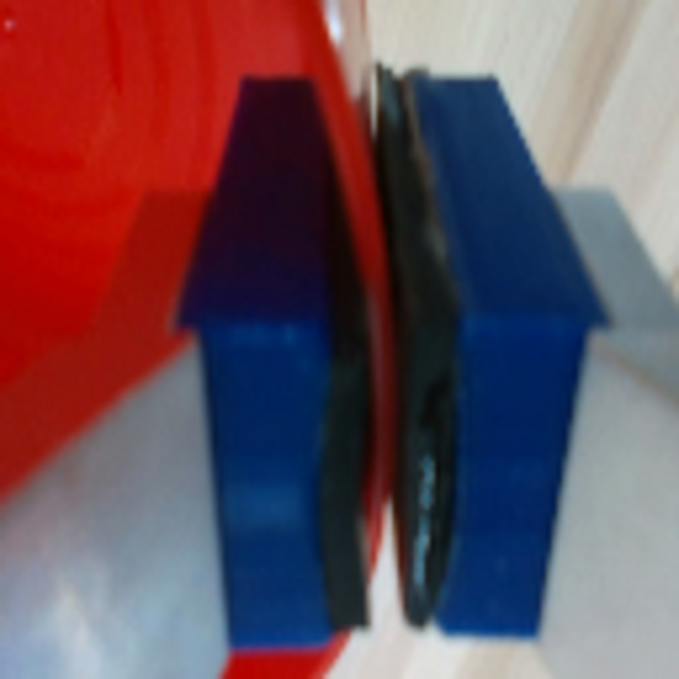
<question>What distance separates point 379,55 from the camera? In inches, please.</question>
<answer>13.0 in</answer>
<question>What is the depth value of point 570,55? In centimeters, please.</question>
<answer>32.5 cm</answer>
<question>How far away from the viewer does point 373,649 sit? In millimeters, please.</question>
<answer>515 mm</answer>
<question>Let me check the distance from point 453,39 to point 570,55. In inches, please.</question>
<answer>2.3 in</answer>
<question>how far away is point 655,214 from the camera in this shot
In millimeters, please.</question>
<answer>361 mm</answer>
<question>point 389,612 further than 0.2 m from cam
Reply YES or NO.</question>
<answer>YES</answer>
